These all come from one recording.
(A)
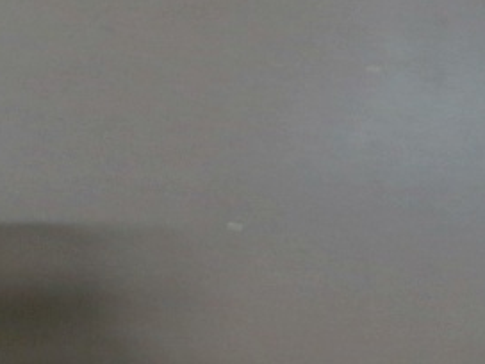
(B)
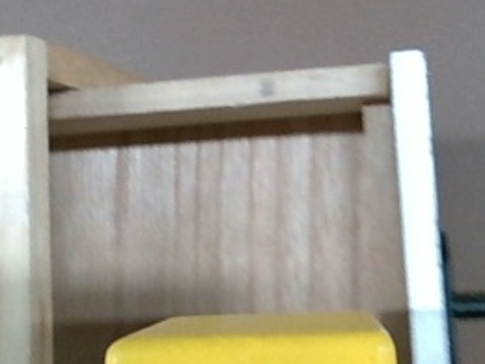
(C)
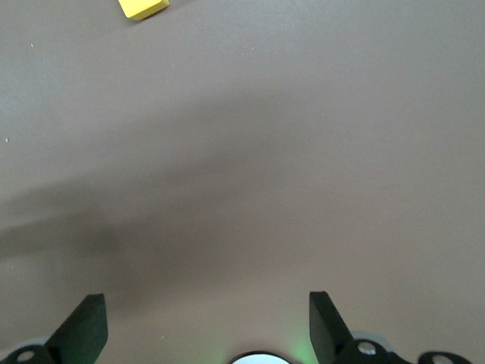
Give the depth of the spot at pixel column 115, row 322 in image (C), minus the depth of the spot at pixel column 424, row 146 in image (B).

44.4 centimetres

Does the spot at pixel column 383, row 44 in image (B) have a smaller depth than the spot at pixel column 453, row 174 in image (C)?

yep

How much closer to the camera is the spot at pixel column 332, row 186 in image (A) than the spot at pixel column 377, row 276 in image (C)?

9.6 centimetres

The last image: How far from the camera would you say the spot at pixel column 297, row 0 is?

~44.6 centimetres

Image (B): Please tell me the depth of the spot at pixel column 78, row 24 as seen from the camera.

~41.9 centimetres

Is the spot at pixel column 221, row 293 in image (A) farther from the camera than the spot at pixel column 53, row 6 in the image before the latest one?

yep

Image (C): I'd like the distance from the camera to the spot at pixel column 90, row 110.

~50.2 centimetres

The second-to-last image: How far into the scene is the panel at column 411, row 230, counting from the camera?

~20.1 centimetres

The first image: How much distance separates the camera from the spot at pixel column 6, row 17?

~50.5 centimetres

